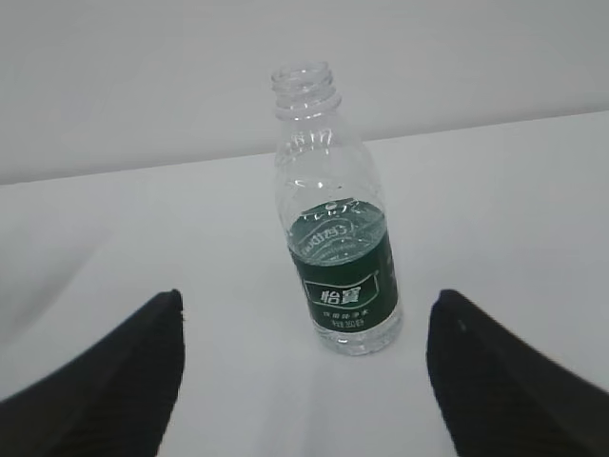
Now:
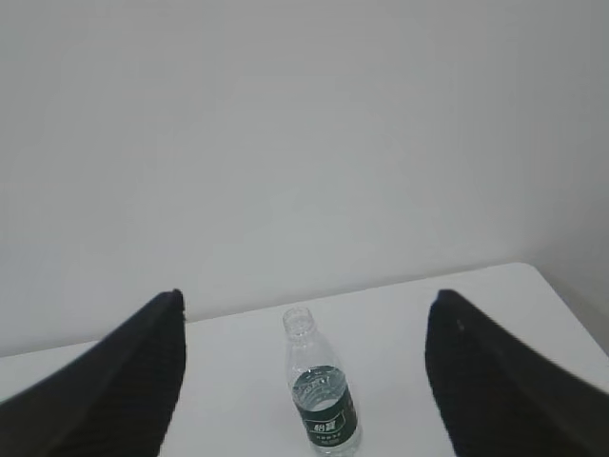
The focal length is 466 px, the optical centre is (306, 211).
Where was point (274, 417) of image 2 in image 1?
[264, 285]
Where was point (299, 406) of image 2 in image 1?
[297, 256]
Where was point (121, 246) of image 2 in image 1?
[68, 37]
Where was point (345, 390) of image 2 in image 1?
[384, 238]
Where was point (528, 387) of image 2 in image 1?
on the gripper
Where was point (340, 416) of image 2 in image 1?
[369, 281]
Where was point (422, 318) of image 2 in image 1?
[510, 170]
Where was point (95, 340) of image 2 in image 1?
[53, 182]
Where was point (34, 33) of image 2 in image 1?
out of view
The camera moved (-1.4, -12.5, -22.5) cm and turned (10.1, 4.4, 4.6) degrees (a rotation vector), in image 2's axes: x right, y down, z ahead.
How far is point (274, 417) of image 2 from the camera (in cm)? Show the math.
In image 1: (264, 285)
Lens distortion: small
Corrected for the turn = (264, 285) rotated by (-10.1, -4.4, -4.6) degrees = (235, 379)
Disparity in x = 235 − 274 = -39 px
Pixels from centre = 235 − 306 = -71 px
Depth = (focal length × move right − pixels from centre × move ahead) / disparity = (466 × (-1.4) − (-71) × (-22.5)) / (-39) = (-652.4 − 1597.5) / (-39) = -2249.9 / (-39) = 57.7 cm
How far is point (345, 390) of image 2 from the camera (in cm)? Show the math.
In image 1: (384, 238)
Lens distortion: small
Corrected for the turn = (384, 238) rotated by (-10.1, -4.4, -4.6) degrees = (354, 316)
Disparity in y = 316 − 390 = -74 px
Pixels from centre = 316 − 211 = 105 px
Depth = (focal length × move down − pixels from centre × move ahead) / disparity = (466 × (-12.5) − 105 × (-22.5)) / (-74) = (-5825 − (-2362.5)) / (-74) = -3462.5 / (-74) = 46.8 cm
